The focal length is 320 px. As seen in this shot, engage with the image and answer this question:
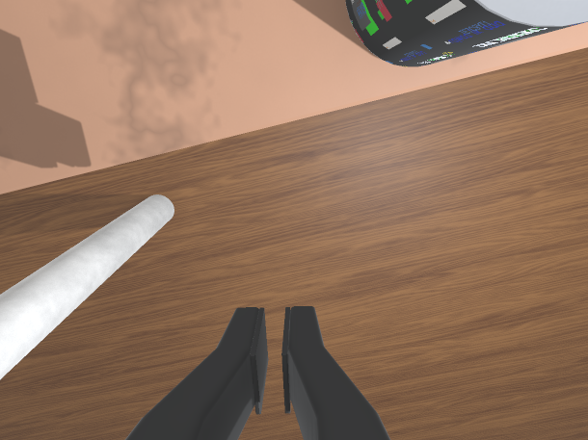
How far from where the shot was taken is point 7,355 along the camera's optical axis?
16.99 inches

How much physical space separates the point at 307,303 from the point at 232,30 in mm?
1041

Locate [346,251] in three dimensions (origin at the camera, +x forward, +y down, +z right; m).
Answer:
(1.059, 0.108, 0.177)

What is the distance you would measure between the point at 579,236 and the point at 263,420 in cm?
137.1

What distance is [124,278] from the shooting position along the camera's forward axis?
3.612ft

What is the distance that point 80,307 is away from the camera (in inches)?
44.98

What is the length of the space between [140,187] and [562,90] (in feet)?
4.087

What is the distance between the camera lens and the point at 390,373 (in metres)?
1.239

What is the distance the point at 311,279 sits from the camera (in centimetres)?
109.6

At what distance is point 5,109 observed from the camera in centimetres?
18.6

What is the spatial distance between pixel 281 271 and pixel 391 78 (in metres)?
0.947

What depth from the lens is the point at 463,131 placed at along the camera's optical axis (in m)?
0.922

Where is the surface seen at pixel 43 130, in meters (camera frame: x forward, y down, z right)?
(0.190, -0.050, -0.141)

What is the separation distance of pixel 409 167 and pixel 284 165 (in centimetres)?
37.4

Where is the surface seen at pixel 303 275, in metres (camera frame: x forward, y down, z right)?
(1.091, 0.194, 0.034)

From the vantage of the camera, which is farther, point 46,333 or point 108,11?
point 46,333

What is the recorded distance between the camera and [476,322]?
1152 millimetres

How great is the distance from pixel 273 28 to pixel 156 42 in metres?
0.061

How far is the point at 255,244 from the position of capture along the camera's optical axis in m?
1.052
